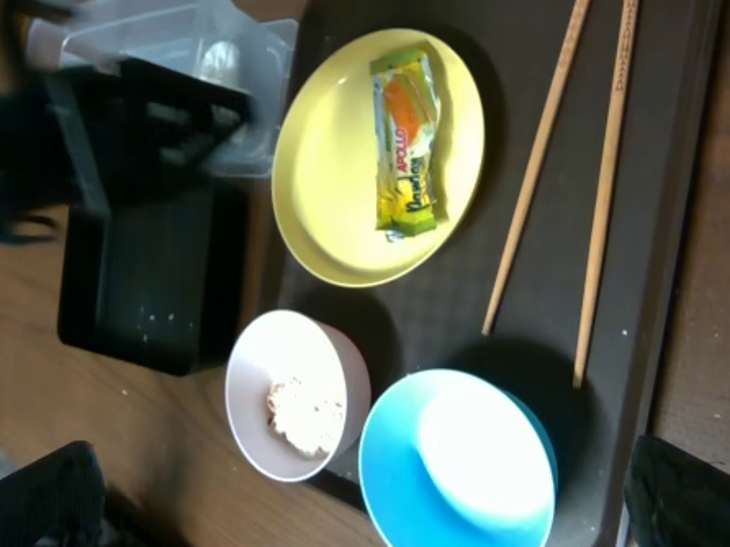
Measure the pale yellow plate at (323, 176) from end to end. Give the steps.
Real size ≈ 18.4 cm
Opposite edges: (319, 277), (437, 39)
Size in the image = √((437 − 319)² + (277 − 39)²) = 266 px
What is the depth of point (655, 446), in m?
0.088
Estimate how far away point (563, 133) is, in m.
0.312
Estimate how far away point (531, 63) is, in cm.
32.7
